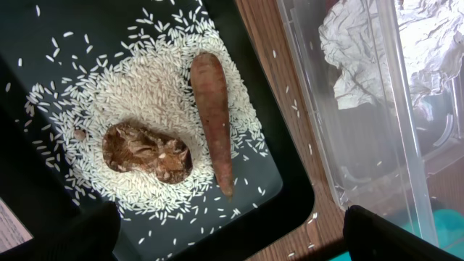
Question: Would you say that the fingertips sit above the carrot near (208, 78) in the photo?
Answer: no

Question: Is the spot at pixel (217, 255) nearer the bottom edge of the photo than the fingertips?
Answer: yes

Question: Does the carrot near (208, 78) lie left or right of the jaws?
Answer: left

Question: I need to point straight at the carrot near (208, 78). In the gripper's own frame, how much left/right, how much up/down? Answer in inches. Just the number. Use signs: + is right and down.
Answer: [-0.7, -1.2]

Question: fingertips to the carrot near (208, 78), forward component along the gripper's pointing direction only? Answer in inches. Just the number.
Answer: 4.0

